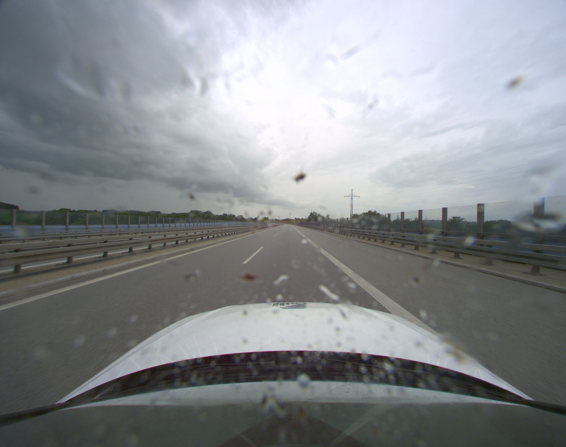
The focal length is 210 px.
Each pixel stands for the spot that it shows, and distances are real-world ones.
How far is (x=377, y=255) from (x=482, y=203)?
4632 millimetres

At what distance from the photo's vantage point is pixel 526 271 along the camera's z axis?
5.95 metres

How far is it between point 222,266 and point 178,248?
6.11 metres

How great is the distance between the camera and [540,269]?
6.19 metres

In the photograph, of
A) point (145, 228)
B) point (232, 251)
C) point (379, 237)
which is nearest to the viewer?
point (232, 251)

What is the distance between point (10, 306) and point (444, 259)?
1210cm

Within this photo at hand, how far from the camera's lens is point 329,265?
758 centimetres

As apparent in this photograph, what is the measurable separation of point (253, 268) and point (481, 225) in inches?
366

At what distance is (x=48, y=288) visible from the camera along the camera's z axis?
5.16 meters

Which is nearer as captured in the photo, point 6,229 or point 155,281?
point 155,281

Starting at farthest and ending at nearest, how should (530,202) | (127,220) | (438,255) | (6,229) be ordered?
(127,220)
(6,229)
(438,255)
(530,202)

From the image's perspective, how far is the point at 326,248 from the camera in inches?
500

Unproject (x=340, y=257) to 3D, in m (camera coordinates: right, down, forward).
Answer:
(2.35, 1.55, 9.33)

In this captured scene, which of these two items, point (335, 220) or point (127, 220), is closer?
point (127, 220)

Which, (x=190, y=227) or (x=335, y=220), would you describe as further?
(x=190, y=227)

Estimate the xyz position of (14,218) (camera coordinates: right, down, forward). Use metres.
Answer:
(-21.88, -0.27, 17.03)

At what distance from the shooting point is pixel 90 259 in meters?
7.92

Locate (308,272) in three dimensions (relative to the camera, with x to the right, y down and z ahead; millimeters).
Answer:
(680, 1538, 6552)

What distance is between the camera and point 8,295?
4588 millimetres

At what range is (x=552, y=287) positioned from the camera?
15.5 ft

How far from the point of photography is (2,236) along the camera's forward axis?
53.5 feet

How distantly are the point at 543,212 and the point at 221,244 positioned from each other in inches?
633

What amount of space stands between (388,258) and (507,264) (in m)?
3.54
